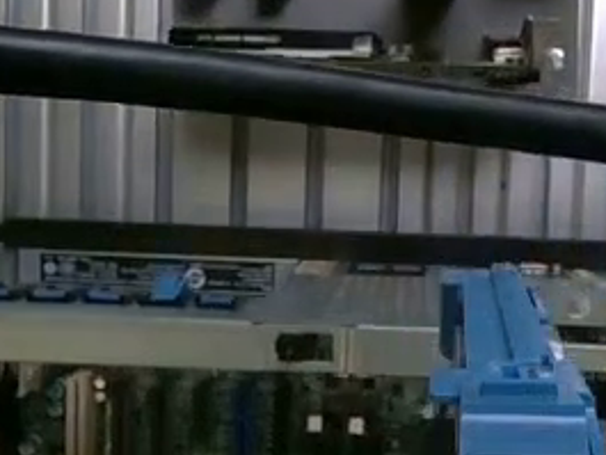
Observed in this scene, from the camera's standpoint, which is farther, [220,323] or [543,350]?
[220,323]

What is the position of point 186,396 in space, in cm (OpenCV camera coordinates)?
(-5.8, 8.7, 48.1)

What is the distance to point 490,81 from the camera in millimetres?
415

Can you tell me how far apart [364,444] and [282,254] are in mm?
107

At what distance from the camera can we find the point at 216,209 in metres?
0.48

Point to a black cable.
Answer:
[174, 69]

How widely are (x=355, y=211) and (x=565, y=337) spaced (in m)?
0.18

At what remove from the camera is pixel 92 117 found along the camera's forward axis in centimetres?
48.8

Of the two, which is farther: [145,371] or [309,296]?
[145,371]

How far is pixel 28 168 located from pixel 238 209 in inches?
4.37

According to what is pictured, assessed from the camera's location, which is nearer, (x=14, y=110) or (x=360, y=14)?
(x=360, y=14)

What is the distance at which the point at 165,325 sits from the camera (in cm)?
32.0

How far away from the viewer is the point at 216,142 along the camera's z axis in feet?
1.58

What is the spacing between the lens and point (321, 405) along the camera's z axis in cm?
46.9

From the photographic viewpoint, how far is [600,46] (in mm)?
451

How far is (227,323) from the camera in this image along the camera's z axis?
31.7 centimetres

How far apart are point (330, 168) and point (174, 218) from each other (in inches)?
3.36

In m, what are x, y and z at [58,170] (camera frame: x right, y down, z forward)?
(-0.125, -0.030, 0.492)
